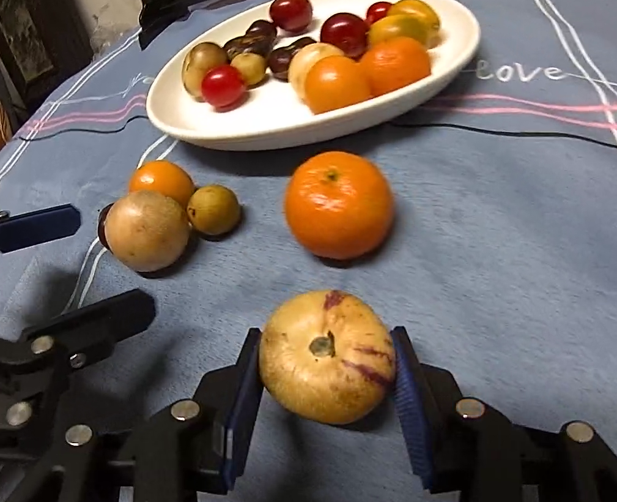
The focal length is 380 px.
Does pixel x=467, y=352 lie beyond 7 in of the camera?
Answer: no
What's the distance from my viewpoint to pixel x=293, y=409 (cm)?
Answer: 10.1 cm
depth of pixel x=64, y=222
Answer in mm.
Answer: 181 mm
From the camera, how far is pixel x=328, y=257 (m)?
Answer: 0.152 m
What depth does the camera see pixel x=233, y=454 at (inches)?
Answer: 2.7 in
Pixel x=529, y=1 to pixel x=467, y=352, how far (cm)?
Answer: 35.8 cm
